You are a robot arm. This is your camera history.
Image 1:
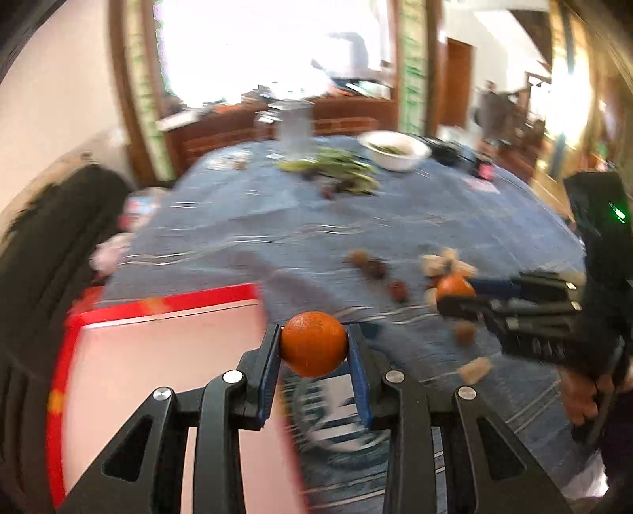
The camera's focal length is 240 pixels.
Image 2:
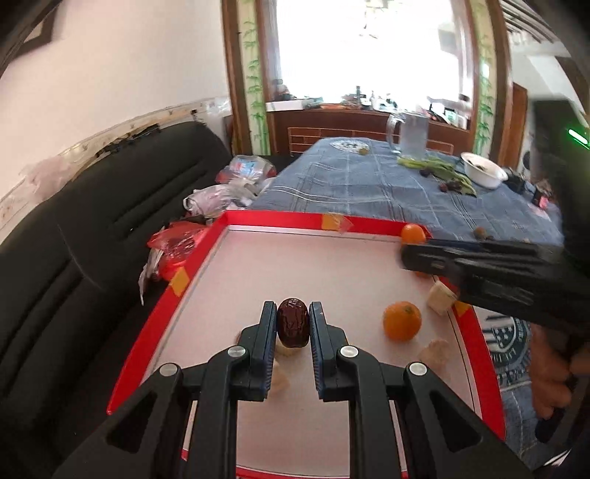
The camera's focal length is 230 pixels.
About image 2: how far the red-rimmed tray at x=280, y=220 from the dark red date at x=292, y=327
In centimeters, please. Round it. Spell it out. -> Nineteen centimetres
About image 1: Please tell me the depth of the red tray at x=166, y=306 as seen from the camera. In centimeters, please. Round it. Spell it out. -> Twenty-two centimetres
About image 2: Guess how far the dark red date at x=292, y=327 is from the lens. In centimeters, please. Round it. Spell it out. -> Eleven centimetres
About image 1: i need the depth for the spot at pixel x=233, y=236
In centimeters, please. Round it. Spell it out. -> Thirty-four centimetres
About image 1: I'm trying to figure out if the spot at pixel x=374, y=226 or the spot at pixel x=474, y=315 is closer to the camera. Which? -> The spot at pixel x=474, y=315
